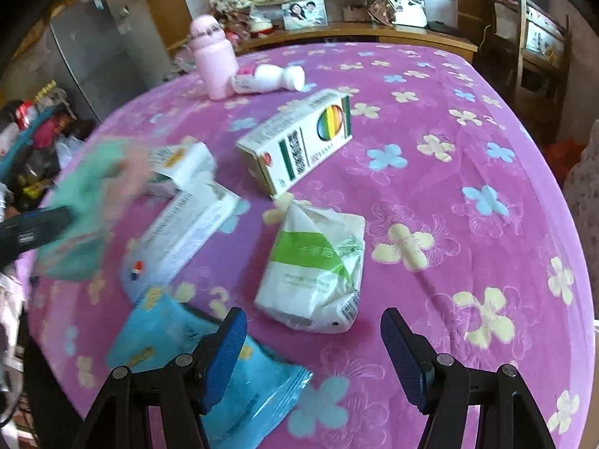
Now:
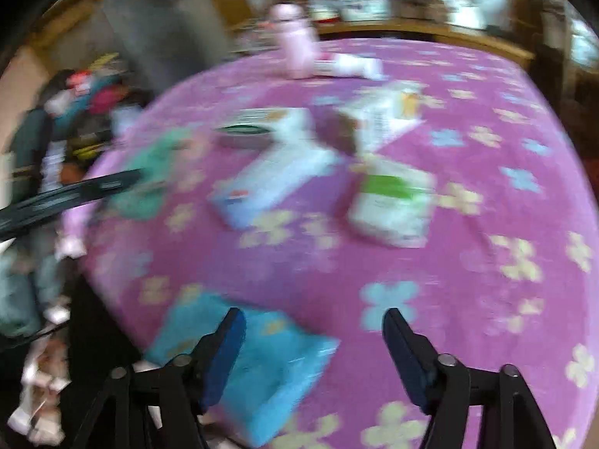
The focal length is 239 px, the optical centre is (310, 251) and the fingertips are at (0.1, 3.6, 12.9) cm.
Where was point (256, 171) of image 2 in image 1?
[153, 235]
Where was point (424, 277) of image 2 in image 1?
[362, 369]
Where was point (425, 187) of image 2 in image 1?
[358, 239]
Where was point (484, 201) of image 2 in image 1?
[442, 243]
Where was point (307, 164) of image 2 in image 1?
[211, 218]
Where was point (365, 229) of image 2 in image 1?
[279, 316]
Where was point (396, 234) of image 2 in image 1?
[321, 322]
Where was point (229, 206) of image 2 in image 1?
[128, 284]
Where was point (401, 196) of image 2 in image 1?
[323, 264]
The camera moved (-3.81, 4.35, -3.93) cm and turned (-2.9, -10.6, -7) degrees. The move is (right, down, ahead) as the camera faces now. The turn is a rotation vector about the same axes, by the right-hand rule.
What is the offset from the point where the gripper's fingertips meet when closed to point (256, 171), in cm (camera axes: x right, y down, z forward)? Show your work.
Match in image 1: (153, 235)
Lens distortion: too large to triangulate
Estimated depth ≈ 22.2 cm
Right of the camera ≈ -5.2 cm
Down from the camera ≈ -7.9 cm
Offset = (right, down, depth) − fingertips = (-5.2, -7.9, 22.2) − (0.1, 3.6, 12.9) = (-5.3, -11.5, 9.3) cm
Would closing now pinch that exact spot? no
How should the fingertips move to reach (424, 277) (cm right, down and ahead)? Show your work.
Match in image 1: (362, 369)
Lens distortion: too large to triangulate
Estimated depth ≈ 15.1 cm
Right of the camera ≈ 7.9 cm
Down from the camera ≈ 1.8 cm
Offset = (right, down, depth) − fingertips = (7.9, 1.8, 15.1) − (0.1, 3.6, 12.9) = (7.8, -1.8, 2.2) cm
Would closing now pinch that exact spot? no
